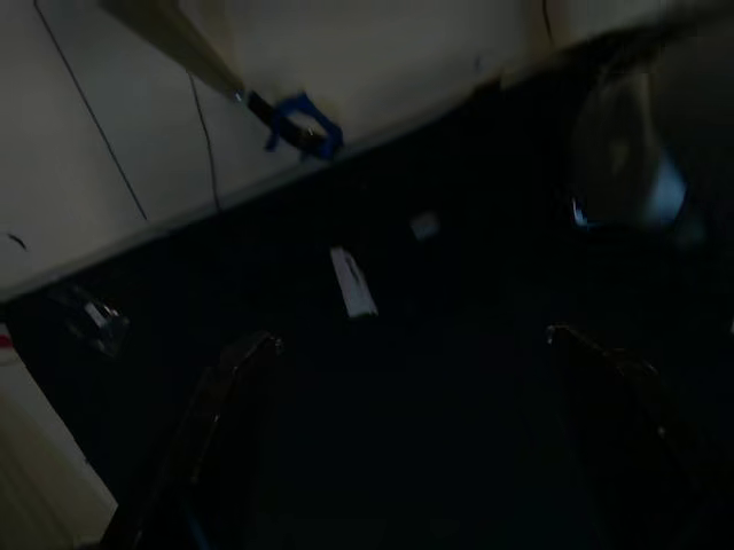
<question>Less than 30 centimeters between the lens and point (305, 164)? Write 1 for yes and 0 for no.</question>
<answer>0</answer>
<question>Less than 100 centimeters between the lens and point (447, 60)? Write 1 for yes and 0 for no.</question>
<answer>1</answer>
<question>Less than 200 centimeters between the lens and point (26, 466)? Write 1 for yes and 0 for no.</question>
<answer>1</answer>
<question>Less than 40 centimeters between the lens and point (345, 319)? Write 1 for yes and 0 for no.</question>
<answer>0</answer>
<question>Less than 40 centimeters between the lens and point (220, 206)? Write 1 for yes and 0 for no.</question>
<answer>0</answer>
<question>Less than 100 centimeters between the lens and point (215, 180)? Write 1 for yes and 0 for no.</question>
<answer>1</answer>
